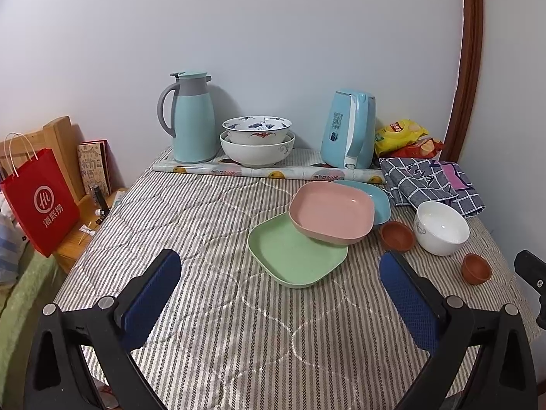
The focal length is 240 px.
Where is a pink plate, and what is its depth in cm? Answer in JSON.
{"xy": [335, 214], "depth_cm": 41.9}
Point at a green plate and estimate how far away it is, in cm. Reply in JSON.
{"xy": [294, 259], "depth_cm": 36.8}
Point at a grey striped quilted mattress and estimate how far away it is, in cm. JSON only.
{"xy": [236, 343], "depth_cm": 24.6}
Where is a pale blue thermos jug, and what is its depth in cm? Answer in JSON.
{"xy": [193, 126], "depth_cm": 56.7}
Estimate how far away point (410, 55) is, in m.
0.58
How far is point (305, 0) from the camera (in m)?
0.51
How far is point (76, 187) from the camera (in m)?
0.69
